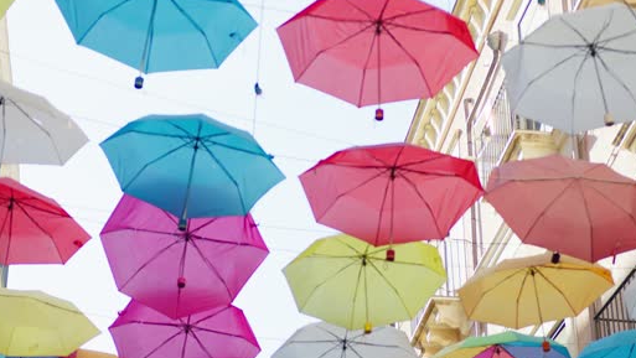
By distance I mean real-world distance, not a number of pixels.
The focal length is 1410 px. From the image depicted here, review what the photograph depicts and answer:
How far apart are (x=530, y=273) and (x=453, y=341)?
1052 centimetres

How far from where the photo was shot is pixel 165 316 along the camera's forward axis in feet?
48.1

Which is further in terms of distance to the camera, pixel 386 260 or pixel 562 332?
pixel 562 332

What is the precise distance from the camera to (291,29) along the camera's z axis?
12.5 m

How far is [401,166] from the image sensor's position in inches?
506

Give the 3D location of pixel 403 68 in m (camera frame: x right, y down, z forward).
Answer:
(0.76, -0.98, 12.48)

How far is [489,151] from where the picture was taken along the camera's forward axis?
23.3 meters

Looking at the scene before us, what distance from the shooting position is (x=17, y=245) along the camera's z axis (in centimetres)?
1399

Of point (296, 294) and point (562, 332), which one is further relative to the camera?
point (562, 332)

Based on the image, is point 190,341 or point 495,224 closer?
point 190,341

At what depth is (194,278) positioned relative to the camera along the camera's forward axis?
13.7 m

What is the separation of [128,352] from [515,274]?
414 cm

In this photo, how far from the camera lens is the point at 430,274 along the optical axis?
570 inches

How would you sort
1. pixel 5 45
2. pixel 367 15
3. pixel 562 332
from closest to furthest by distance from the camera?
pixel 367 15 → pixel 562 332 → pixel 5 45

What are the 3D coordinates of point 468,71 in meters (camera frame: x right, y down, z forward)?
(2.74, -1.97, 25.80)

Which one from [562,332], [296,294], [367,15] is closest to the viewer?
[367,15]

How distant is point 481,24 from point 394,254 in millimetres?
11297

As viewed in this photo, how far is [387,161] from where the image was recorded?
42.0 ft

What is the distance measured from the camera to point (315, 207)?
518 inches

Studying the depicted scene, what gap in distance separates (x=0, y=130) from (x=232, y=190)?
2.19 meters

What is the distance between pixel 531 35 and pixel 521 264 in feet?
9.71

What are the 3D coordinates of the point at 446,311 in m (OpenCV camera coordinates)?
(2.24, 2.30, 24.41)

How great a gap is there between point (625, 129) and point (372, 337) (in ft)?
15.7
